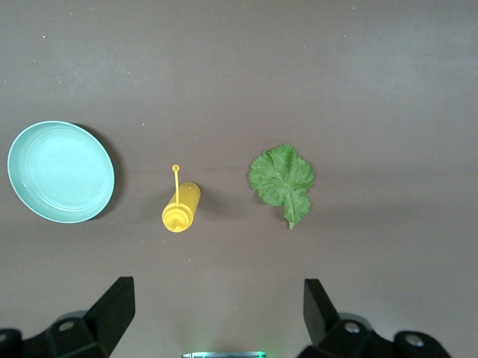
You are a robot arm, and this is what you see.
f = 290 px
Q: If a tool sweeps the lettuce leaf leftward in the camera image, does the lettuce leaf get closer to the yellow squeeze bottle seen at <180, 210>?
A: Yes.
Q: If the yellow squeeze bottle seen at <180, 210> were turned to face the lettuce leaf, would it be facing to the left or right in the photo?
A: Right.
